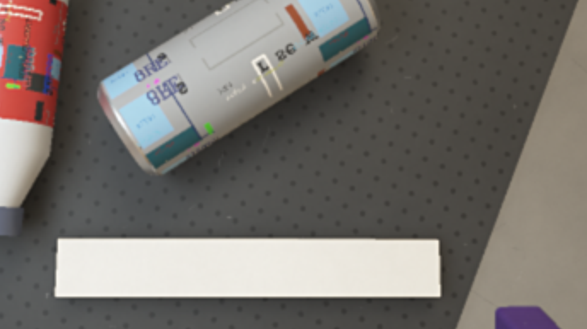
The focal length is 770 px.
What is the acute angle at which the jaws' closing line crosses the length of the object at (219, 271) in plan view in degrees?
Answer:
1
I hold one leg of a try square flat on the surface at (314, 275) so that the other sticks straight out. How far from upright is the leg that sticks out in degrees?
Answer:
0
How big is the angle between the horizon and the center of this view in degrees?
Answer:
85
